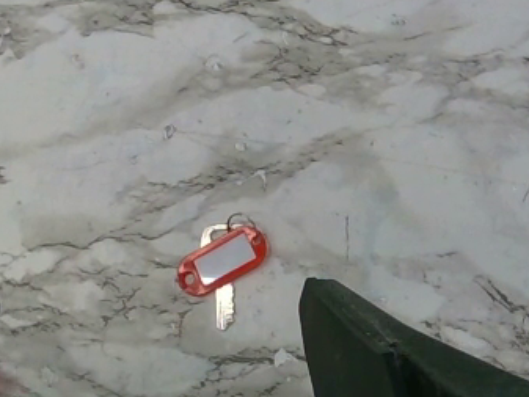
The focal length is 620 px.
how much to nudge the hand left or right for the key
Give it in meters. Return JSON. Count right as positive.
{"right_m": 0.033}
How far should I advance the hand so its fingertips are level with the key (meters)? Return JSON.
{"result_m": 0.083}
